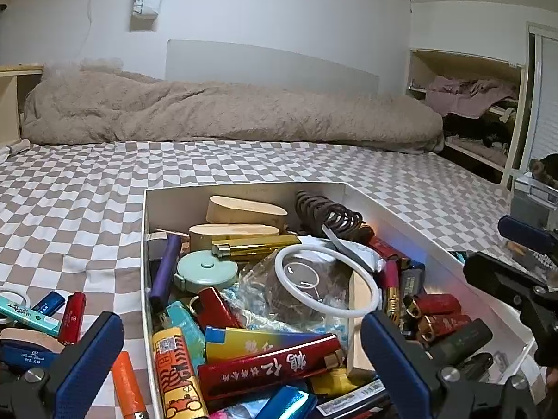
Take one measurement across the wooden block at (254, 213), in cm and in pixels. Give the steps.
Physical size ≈ 8.6 cm
Opposite edges: (208, 209), (286, 216)
Apparent size = sqrt((286 - 208)^2 + (216 - 209)^2) = 78 px
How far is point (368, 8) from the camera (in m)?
1.087
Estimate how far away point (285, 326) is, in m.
0.172
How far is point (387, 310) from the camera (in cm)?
17.9
